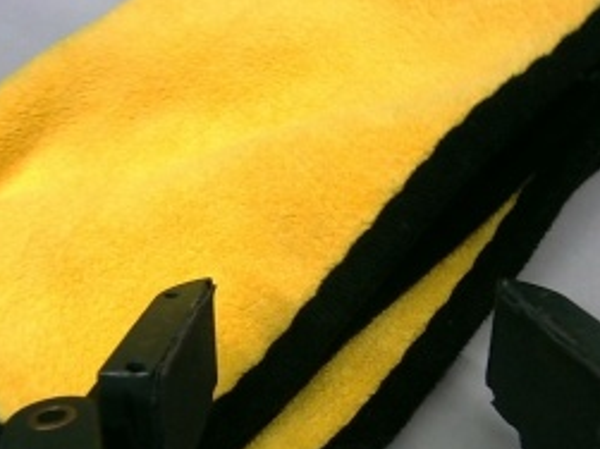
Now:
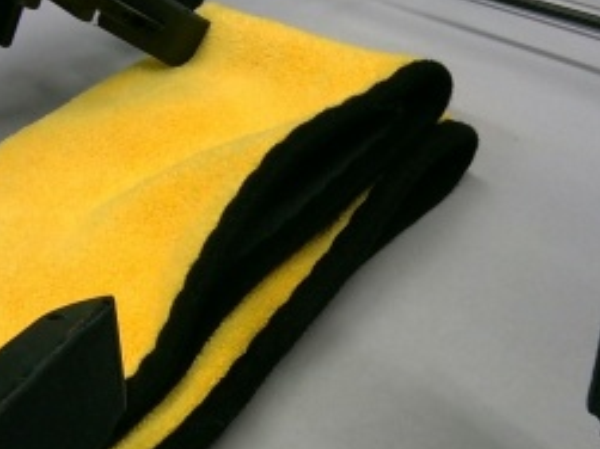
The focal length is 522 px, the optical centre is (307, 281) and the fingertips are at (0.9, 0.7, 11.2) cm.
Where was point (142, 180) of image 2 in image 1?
[237, 136]
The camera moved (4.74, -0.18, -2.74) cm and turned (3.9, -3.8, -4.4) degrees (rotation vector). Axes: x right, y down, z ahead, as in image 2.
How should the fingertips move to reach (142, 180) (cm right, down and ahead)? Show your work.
Match in image 1: (237, 136)
Lens distortion: small
With the camera's turn undone = (237, 136) rotated by (-3.9, 3.8, 4.4) degrees = (283, 171)
Parallax in x = 283 − 142 = 141 px
Pixels from centre = 283 − 307 = -24 px
Depth = (focal length × move right − pixels from centre × move ahead) ÷ parallax = (522 × 4.74 − (-24) × (-2.74)) ÷ 141 = (2474.28 − 65.76) ÷ 141 = 2408.52 ÷ 141 = 17.1 cm
Right of the camera = (x − centre x) × depth ÷ focal length = (142 − 307) × 17.1 ÷ 522 = -5.4 cm
Down from the camera = (y − centre y) × depth ÷ focal length = (180 − 281) × 17.1 ÷ 522 = -3.3 cm
From the fingertips = (right, down, depth) − fingertips = (-5.4, -3.3, 17.1) − (0.9, 0.7, 11.2) = (-6.3, -4.0, 5.9) cm
Is that point where the fingertips would close? no
